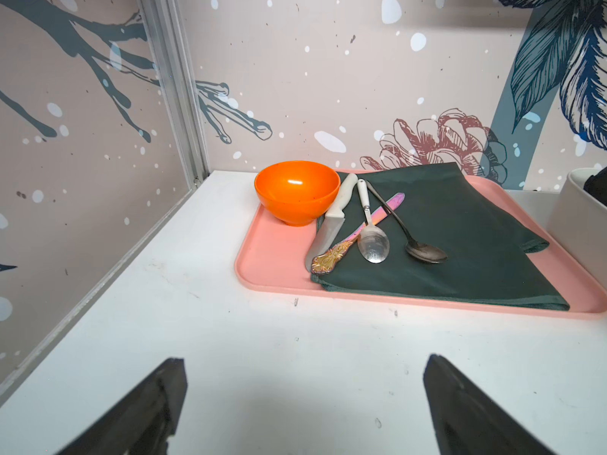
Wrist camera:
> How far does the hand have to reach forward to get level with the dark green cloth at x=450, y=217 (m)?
0.259 m
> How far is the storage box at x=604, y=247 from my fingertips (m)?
0.340 m
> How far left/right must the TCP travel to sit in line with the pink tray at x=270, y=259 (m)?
left by 0.041 m
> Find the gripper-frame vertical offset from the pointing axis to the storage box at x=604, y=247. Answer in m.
down by 0.048 m
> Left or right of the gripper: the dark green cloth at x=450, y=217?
right
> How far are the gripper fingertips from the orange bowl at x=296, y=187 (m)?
0.288 m
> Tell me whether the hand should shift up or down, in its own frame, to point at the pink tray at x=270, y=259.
down
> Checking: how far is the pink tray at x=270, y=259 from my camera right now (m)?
0.301 m
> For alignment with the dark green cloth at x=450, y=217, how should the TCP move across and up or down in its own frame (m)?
right by 0.202 m; down by 0.067 m
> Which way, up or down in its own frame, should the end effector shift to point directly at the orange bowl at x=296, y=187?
down
